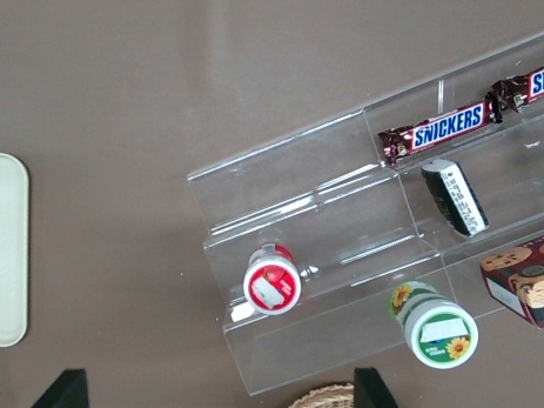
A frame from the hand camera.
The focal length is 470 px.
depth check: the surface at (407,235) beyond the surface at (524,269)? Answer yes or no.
yes
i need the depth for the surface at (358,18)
55.3 cm
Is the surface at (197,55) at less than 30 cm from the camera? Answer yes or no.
no
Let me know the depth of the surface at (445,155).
55.2 cm
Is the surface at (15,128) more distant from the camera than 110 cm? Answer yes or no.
no
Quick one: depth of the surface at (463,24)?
55.5 cm
